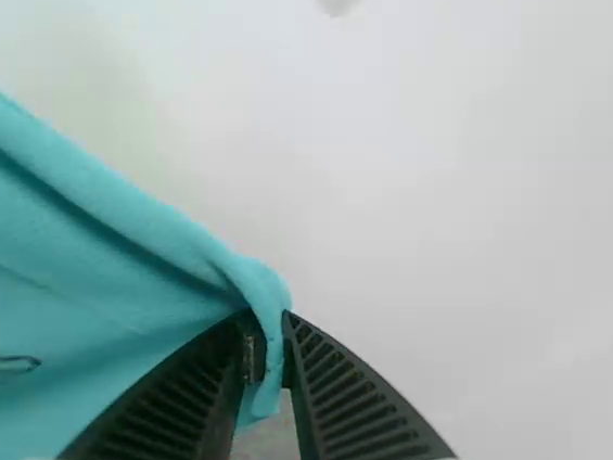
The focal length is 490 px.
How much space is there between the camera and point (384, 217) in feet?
1.575

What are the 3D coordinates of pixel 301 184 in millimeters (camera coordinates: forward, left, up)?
(480, 5, 44)

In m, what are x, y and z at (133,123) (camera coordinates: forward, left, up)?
(0.478, 0.168, 0.104)

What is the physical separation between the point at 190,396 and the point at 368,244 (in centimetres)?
40.9

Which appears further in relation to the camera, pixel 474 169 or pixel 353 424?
pixel 474 169

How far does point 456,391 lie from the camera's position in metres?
0.553

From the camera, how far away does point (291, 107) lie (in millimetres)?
450

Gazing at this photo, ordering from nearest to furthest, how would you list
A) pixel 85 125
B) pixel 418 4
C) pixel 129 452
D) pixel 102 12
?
pixel 129 452
pixel 418 4
pixel 102 12
pixel 85 125

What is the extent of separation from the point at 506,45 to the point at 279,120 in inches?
7.83

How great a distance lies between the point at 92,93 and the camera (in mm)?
469

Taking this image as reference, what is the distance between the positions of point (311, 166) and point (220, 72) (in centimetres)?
11.9

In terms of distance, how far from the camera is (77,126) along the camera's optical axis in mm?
481

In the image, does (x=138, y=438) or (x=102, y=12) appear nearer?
(x=138, y=438)

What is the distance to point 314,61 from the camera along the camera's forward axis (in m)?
0.426

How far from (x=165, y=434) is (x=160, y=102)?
42.9cm

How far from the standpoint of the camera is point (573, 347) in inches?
19.56

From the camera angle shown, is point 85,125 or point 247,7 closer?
point 247,7

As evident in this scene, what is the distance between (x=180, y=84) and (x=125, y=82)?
0.054m

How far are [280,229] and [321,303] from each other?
0.317 ft

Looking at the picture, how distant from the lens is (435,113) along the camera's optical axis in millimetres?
426

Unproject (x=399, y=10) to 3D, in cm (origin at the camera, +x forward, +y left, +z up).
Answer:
(39.7, -7.5, 17.6)

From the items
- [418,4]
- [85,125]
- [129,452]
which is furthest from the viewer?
[85,125]

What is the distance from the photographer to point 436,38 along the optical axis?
15.74 inches
